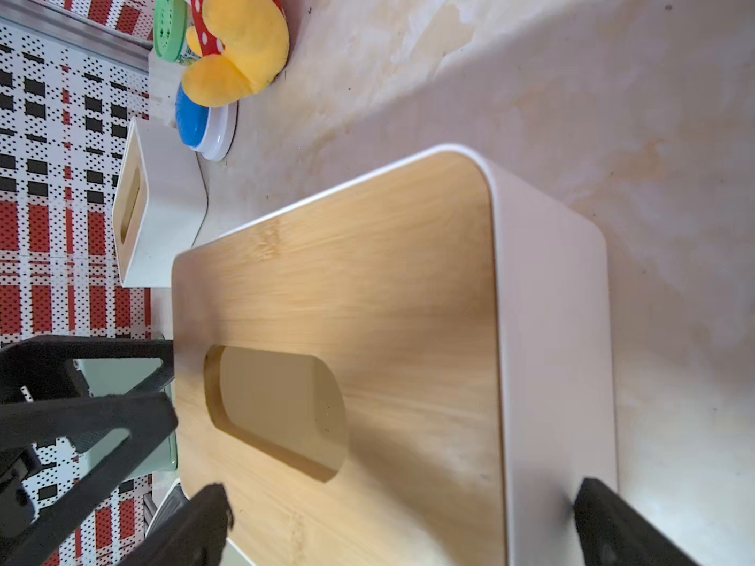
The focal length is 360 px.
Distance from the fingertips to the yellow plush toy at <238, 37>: 29.5 centimetres.
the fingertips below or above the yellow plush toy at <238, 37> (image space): Below.
